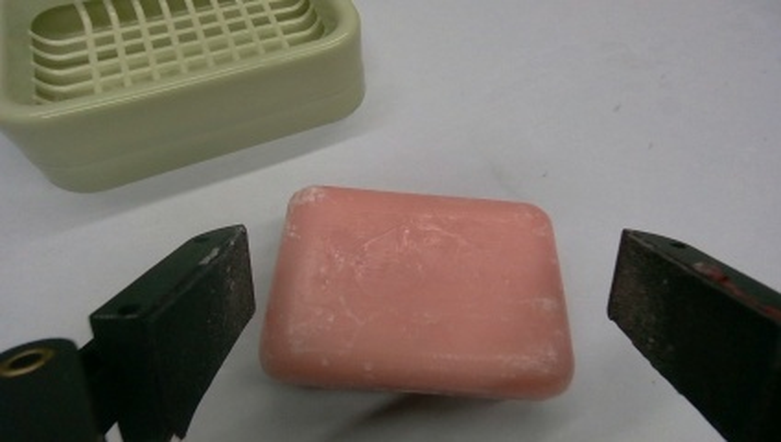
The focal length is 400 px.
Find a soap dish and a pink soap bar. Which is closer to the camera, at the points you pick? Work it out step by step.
Soap dish: at (150, 85), depth ≈ 12.2 cm
Pink soap bar: at (415, 299), depth ≈ 9.9 cm
Compare the depths: 9.9 < 12.2
Closer: pink soap bar
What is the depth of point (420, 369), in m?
0.09
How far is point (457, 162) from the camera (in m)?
0.16
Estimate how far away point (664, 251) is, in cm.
7.7
